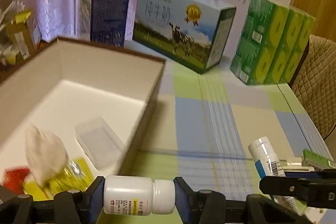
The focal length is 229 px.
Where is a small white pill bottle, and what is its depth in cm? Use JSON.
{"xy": [137, 195], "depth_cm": 12.8}
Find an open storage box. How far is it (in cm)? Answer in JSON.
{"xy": [97, 54], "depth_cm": 45.8}
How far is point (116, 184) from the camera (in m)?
0.131
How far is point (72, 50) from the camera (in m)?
0.465
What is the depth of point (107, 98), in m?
0.502
